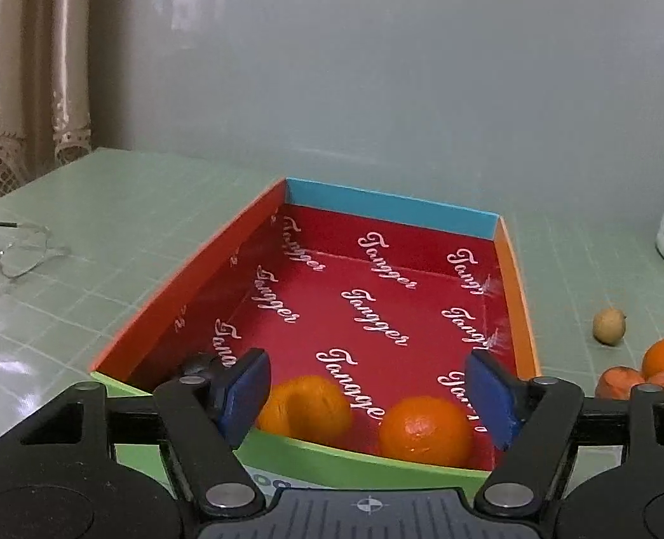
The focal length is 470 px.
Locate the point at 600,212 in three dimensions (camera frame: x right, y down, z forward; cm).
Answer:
(32.5, -6.7, 51.0)

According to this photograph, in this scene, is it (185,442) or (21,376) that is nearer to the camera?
(185,442)

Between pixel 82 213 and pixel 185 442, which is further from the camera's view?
pixel 82 213

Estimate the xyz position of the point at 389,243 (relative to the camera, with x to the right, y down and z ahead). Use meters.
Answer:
(0.044, -0.020, 0.366)

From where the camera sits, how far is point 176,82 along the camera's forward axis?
1.953 ft

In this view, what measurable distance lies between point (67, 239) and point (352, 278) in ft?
0.813

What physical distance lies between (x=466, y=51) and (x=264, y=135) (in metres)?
0.273

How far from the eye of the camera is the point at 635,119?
450 mm

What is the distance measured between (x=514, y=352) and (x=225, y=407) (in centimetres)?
16.9

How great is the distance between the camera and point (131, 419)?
0.292 feet

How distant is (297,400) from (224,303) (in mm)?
111

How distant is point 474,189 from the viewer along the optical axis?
54.6 centimetres

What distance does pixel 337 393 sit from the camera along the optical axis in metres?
0.202

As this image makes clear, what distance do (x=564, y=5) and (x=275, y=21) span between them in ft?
1.130

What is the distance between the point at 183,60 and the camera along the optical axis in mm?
579

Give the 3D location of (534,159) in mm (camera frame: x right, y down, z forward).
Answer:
(236, -128, 509)

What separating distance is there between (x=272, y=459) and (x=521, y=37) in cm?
49.9

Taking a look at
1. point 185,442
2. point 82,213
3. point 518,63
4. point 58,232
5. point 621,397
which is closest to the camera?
point 185,442

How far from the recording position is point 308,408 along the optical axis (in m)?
0.192

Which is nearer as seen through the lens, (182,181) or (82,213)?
(82,213)

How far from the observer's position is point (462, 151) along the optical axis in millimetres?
531

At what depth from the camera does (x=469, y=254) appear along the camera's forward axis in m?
0.353

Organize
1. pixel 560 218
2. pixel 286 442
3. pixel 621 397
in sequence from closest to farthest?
pixel 286 442
pixel 621 397
pixel 560 218
